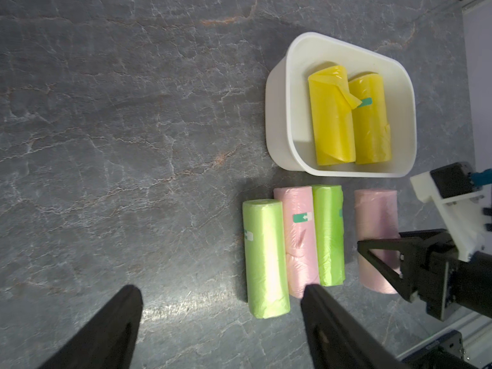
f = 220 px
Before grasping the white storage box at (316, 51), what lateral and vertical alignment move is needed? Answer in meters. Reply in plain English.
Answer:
Go 0.13 m to the right and 0.09 m up.
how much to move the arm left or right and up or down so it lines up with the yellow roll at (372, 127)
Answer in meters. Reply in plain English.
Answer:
I'd say 0.23 m to the right and 0.00 m up.
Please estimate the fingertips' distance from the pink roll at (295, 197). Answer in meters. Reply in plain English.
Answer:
approx 0.20 m
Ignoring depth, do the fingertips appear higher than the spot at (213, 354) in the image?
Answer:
Yes.
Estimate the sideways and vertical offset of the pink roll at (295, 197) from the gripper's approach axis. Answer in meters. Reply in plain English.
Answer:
To center the pink roll at (295, 197) on the tool axis, the gripper moves 0.10 m to the right and 0.06 m down.
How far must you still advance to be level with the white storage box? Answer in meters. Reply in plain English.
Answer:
Still 0.26 m.
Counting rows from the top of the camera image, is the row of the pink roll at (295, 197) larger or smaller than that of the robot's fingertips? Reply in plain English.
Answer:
The row number is smaller for the pink roll at (295, 197).
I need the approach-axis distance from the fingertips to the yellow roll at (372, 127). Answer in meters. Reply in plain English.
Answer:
0.25 m.
